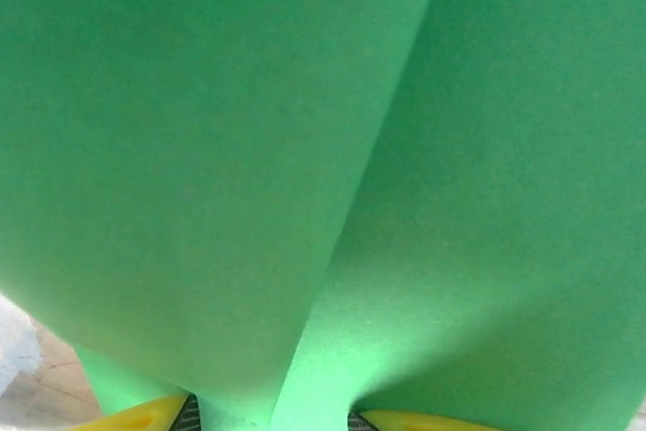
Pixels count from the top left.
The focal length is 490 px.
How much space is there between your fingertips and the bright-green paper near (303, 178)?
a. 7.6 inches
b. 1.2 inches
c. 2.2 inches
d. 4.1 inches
c. 2.2 inches

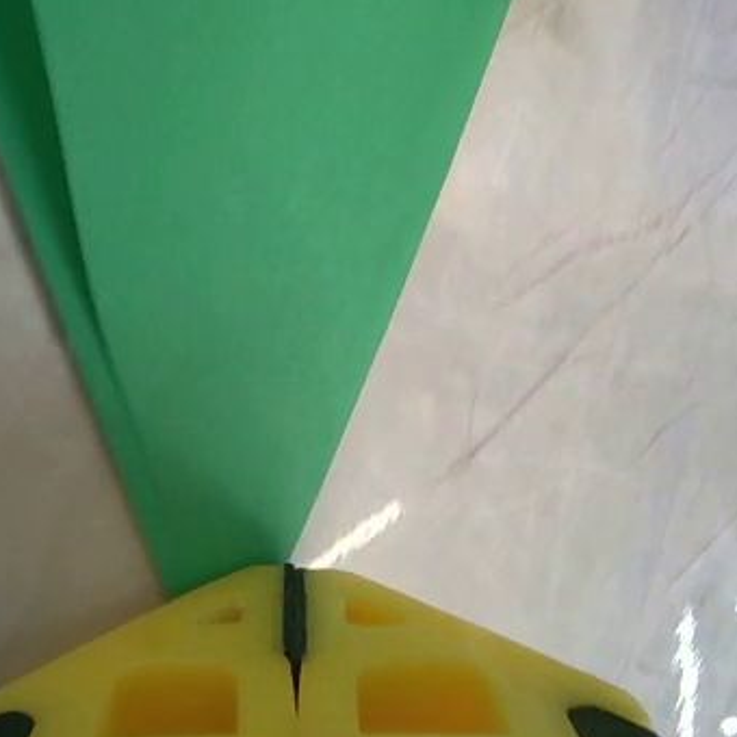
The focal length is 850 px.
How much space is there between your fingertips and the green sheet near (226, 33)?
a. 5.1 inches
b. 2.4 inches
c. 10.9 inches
b. 2.4 inches

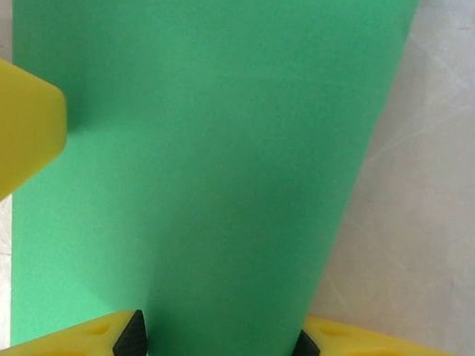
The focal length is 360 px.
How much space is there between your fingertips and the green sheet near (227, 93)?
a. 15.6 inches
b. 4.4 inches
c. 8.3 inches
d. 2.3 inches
d. 2.3 inches

